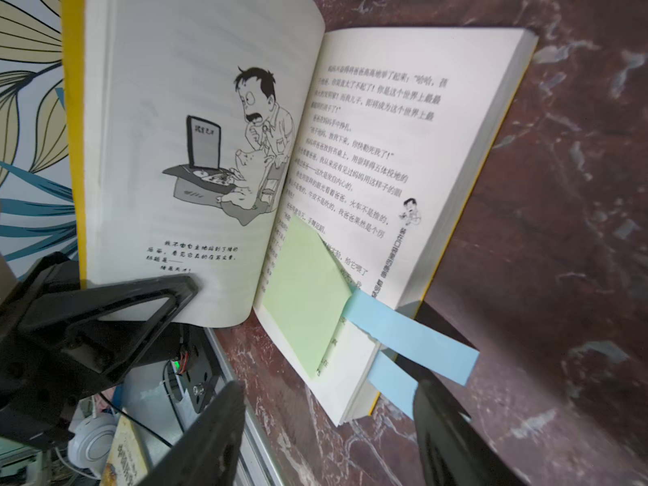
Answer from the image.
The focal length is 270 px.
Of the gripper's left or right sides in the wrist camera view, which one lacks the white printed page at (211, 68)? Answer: right
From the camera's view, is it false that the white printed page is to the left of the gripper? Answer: no
